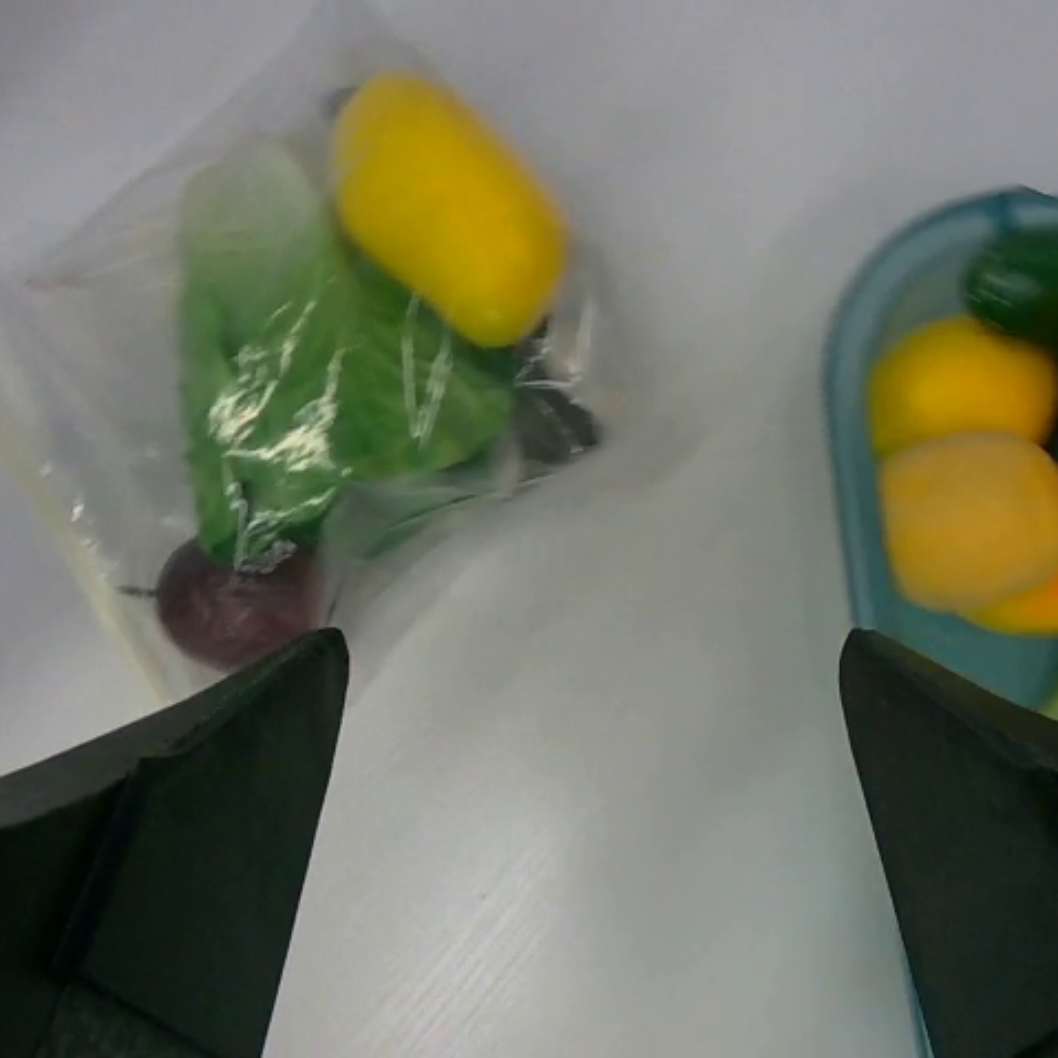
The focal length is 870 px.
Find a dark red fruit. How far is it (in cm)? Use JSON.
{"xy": [226, 617], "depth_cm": 32.3}
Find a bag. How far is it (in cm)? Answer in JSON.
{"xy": [323, 341], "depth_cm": 30.5}
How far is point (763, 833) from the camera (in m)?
0.35
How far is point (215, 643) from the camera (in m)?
0.33
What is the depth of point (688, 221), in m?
0.40
